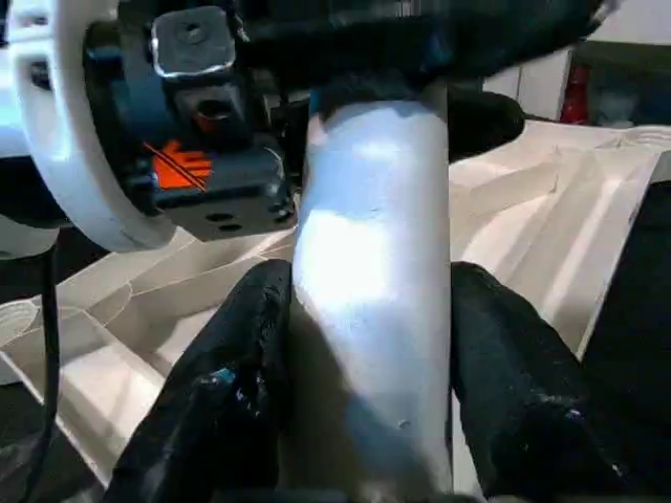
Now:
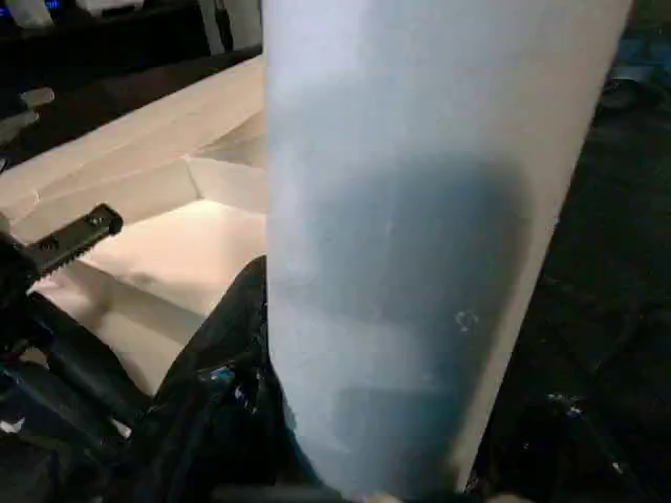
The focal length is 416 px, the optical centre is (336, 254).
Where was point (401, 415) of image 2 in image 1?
out of view
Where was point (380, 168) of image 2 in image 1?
out of view
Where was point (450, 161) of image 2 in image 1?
out of view
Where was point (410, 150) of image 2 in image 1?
out of view
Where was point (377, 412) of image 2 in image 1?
out of view
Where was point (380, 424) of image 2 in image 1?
out of view
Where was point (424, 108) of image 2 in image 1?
out of view
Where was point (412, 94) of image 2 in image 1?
out of view
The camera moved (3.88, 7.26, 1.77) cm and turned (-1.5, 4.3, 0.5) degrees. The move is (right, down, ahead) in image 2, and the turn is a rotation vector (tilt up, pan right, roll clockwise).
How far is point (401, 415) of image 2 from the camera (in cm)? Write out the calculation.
In image 1: out of view, so can't triangulate
Estimated depth ≈ 6.3 cm
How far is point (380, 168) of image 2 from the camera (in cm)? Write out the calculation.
In image 1: out of view, so can't triangulate
Estimated depth ≈ 4.7 cm
